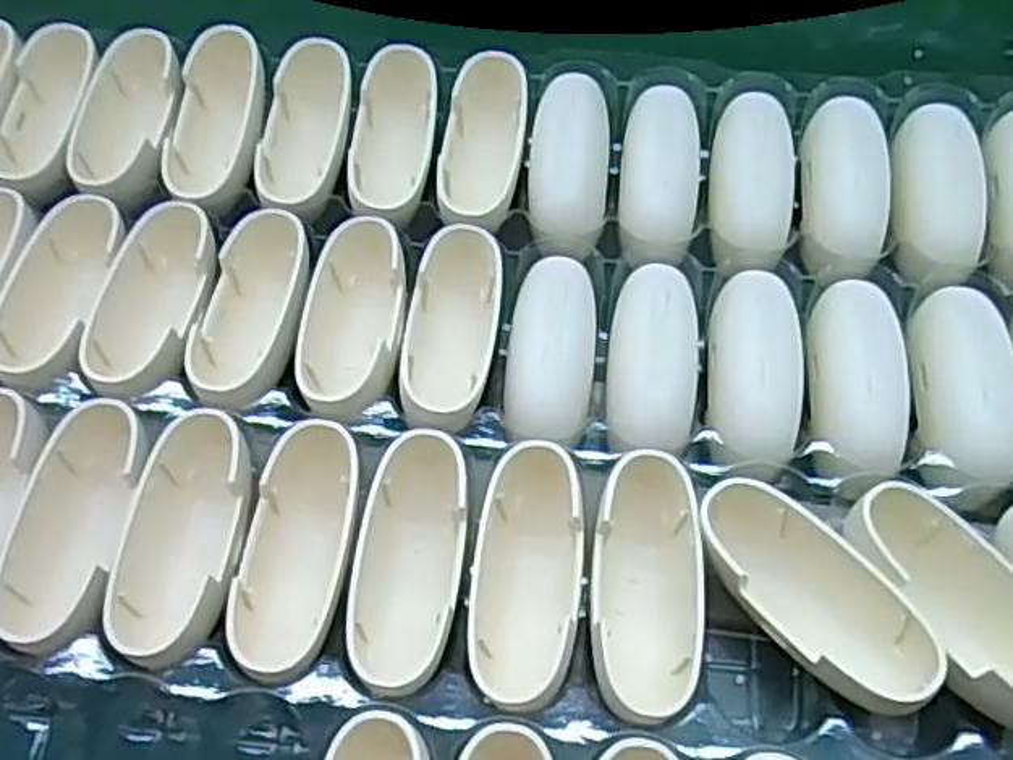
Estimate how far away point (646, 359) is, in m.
0.287
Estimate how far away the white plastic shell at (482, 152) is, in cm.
33.1
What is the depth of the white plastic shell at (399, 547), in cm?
26.3
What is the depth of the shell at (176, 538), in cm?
26.3
